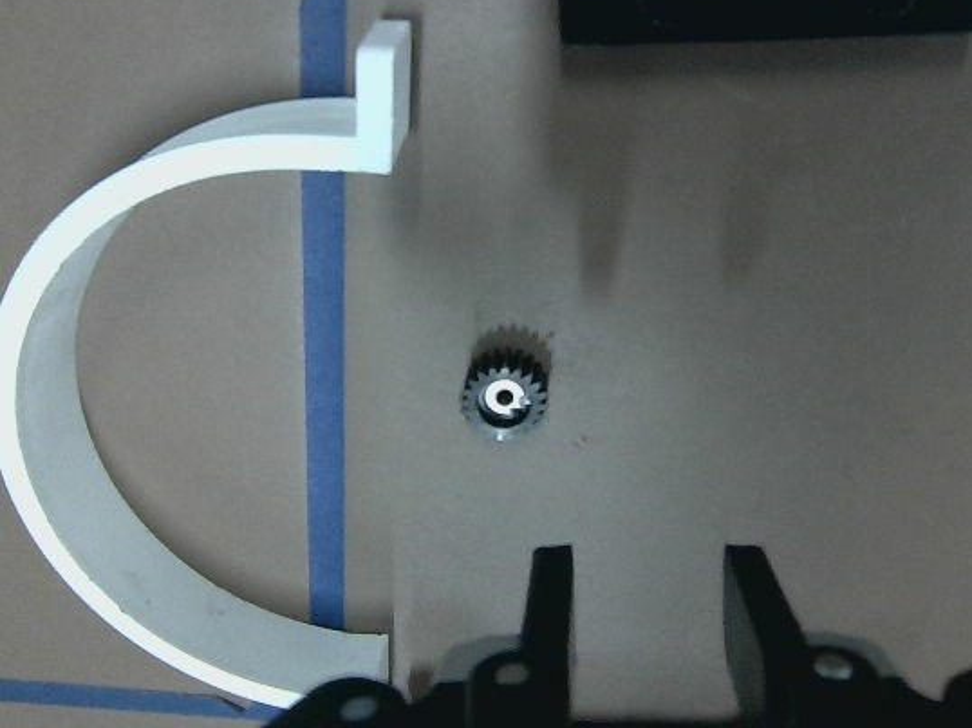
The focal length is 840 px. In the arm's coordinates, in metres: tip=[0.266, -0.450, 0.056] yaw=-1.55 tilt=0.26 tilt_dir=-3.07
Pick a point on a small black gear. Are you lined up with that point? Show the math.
Small black gear: pixel (503, 394)
Going straight down, the gripper lands at: (627, 422)
Error right in the picture ~ -0.032 m
Error up in the picture ~ 0.015 m
Picture right, in the arm's axes = (cos(yaw), sin(yaw)) = (cos(-1.55), sin(-1.55)) = (0.021, -1.000)
Picture up, in the arm's axes = (-sin(yaw), cos(yaw)) = (1.000, 0.021)
Move = error right * picture right + error up * picture up = -0.032 * (0.021, -1.000) + 0.015 * (1.000, 0.021) = (0.014, 0.032) m
New position = tip + move = (0.266, -0.450) + (0.014, 0.032) = (0.280, -0.418) m
Distance to move = sqrt(0.014**2 + 0.032**2) = 0.035 m
Lined up (within 0.02 m)? 0.035 >= 0.02, so no
